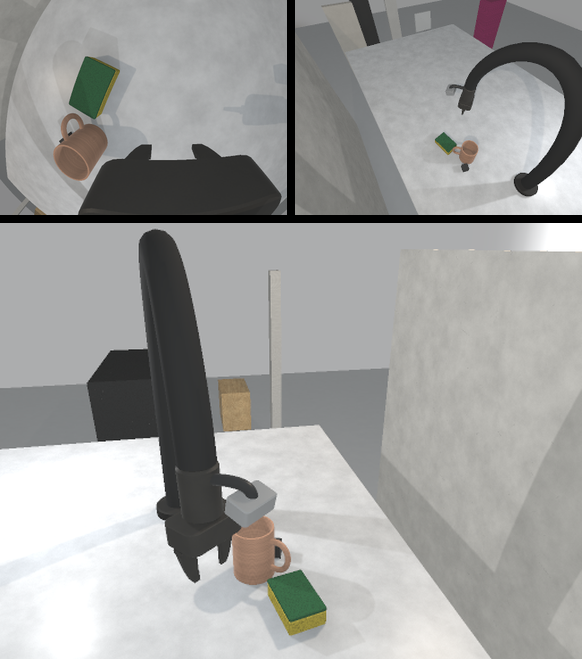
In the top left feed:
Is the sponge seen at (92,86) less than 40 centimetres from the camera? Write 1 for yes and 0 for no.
1
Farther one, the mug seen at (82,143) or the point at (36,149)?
the point at (36,149)
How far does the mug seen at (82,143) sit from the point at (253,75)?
34.0 centimetres
